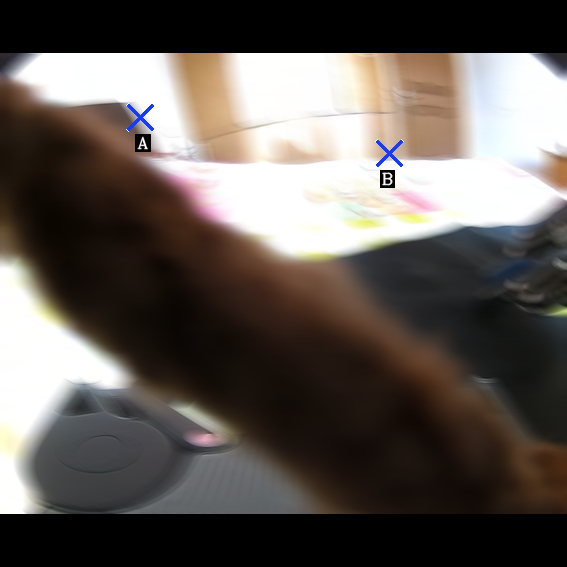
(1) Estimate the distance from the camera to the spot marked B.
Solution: 6.4 feet
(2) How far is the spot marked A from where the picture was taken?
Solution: 3.5 feet
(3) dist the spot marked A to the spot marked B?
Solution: 6.4 feet
